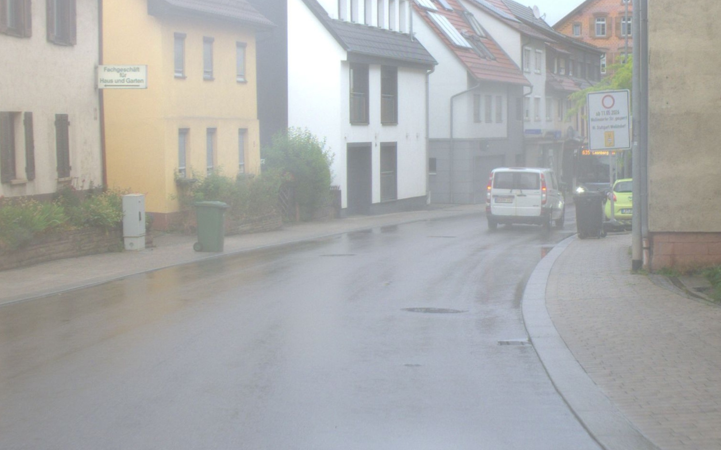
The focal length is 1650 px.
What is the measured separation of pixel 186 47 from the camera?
41.7m

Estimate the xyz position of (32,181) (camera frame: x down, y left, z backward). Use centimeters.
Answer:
(-79, 602, -3025)

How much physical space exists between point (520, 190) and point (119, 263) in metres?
20.8

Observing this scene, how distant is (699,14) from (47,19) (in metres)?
12.4

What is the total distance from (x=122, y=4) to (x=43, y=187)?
11.3m

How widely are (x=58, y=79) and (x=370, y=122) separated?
87.4ft

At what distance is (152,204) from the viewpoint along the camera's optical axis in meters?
33.7

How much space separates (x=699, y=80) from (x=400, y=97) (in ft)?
120

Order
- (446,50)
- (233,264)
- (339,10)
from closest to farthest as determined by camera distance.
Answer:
(233,264)
(339,10)
(446,50)

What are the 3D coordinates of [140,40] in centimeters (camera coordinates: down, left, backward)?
(-460, 550, -4127)

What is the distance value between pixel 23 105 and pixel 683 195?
39.2 ft

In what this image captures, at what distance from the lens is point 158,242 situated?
34.1 meters

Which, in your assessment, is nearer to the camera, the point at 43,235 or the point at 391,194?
the point at 43,235

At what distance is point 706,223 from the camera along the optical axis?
2614cm

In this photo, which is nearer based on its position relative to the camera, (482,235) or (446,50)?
(482,235)

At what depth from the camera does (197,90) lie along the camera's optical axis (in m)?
42.5

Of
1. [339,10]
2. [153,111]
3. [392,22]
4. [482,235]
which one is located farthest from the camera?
[392,22]

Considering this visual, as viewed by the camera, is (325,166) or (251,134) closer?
(251,134)

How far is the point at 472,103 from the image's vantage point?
74.6 metres

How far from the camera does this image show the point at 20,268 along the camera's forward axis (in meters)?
27.2

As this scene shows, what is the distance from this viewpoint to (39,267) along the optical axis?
2769 centimetres

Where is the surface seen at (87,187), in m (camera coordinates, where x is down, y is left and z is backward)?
(-0.73, 5.40, -32.61)

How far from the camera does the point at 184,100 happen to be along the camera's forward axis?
41.6 m
